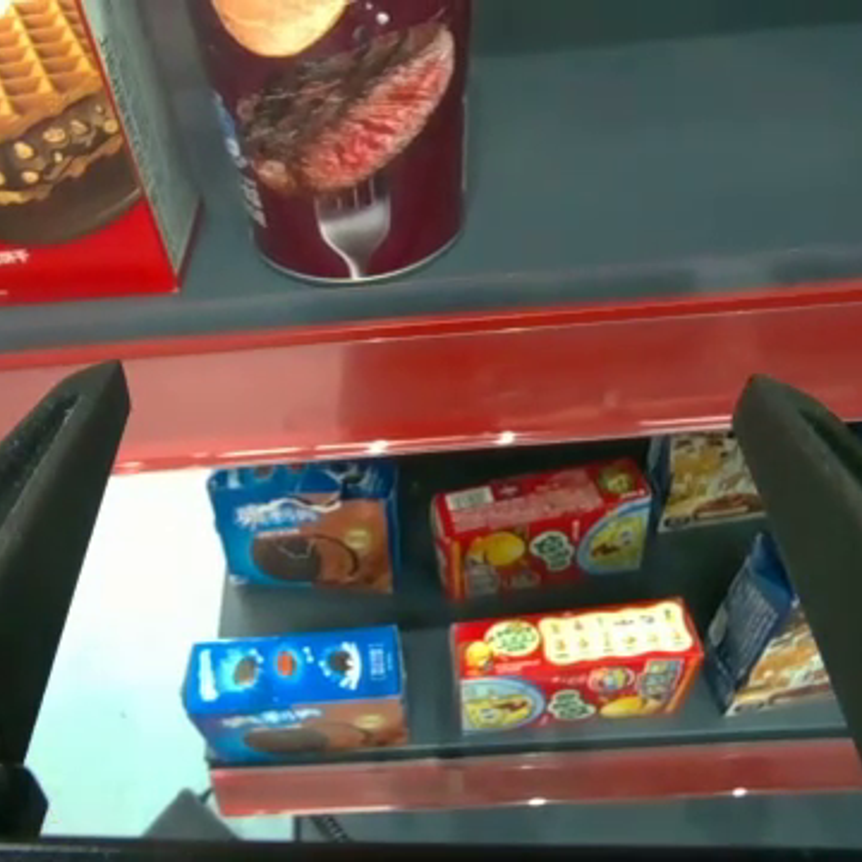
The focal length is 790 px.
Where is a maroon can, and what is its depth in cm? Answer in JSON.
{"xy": [338, 73], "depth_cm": 17.8}
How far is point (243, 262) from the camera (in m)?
0.232
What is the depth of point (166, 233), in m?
0.216
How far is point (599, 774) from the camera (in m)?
0.476
